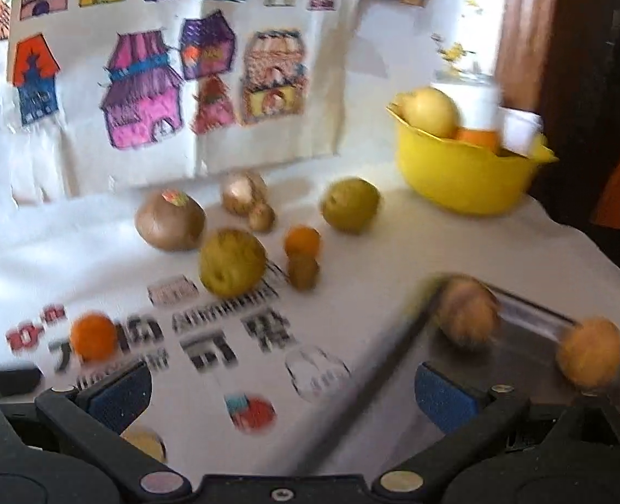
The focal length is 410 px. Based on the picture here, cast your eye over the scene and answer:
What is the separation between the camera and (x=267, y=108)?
1.355 feet

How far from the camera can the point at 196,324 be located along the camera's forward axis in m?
0.283

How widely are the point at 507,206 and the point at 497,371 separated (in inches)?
9.73

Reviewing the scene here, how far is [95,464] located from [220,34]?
14.88 inches

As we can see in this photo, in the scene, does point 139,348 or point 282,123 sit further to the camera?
point 282,123

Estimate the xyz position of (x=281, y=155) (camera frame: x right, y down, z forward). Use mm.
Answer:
(-32, -110, 458)

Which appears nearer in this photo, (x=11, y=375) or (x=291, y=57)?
(x=11, y=375)

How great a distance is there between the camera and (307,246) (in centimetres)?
34.1

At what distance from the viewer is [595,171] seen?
64.2cm

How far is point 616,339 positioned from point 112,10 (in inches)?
18.45

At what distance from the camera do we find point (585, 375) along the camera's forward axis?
23.5cm

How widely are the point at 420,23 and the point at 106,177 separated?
1.412 ft

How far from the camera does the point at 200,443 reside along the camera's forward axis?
0.207 m

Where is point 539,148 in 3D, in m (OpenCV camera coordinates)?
(0.287, -0.130, 0.440)

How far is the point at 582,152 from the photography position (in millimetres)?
618

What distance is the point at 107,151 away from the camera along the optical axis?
336 millimetres

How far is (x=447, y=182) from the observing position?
0.428 metres

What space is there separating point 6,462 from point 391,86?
546 millimetres

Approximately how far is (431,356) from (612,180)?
68.1 centimetres

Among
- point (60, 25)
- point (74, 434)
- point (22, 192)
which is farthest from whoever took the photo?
point (22, 192)

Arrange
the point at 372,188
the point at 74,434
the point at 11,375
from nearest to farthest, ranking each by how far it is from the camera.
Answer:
the point at 74,434 → the point at 11,375 → the point at 372,188

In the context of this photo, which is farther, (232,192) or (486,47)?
(486,47)

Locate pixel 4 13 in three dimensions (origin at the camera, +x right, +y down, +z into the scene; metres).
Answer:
(-0.242, -0.198, 0.218)
